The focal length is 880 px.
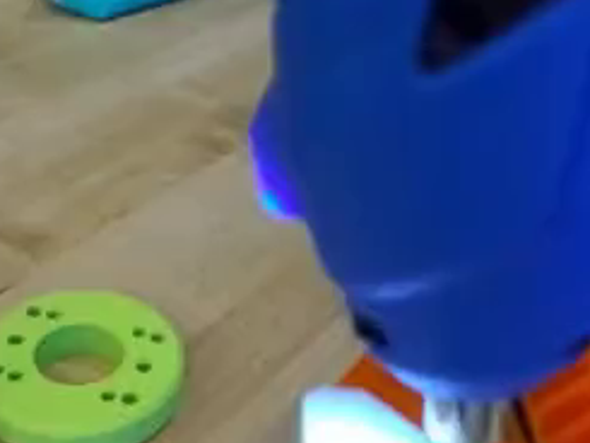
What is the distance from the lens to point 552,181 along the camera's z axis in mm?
114

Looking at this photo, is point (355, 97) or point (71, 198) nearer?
point (355, 97)

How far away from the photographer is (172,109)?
59.0cm

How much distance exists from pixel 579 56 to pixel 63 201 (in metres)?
0.417

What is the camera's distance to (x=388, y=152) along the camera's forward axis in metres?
0.117

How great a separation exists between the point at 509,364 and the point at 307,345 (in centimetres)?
28.3

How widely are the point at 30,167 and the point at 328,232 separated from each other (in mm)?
417

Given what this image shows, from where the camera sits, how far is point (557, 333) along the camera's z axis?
0.132 m

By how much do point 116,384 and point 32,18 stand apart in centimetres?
42.1

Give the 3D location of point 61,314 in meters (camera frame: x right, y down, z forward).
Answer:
(-0.104, 0.041, 0.385)

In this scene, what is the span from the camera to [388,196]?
0.120 meters

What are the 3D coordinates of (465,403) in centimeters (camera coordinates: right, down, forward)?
(2.7, 2.8, 13.6)

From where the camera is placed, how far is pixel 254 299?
437 mm

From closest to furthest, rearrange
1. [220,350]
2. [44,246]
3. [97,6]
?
1. [220,350]
2. [44,246]
3. [97,6]

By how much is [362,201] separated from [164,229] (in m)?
0.365

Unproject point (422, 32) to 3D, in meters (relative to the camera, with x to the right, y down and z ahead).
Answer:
(0.015, -0.023, 0.109)

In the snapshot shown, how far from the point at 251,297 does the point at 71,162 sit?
15.9 centimetres

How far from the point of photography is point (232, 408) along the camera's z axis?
376 mm

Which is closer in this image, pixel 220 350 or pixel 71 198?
pixel 220 350

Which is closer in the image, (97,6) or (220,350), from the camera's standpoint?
(220,350)

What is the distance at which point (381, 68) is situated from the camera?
0.369ft

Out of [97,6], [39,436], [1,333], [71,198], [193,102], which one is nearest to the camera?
[39,436]

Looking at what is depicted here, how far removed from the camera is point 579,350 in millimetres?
136
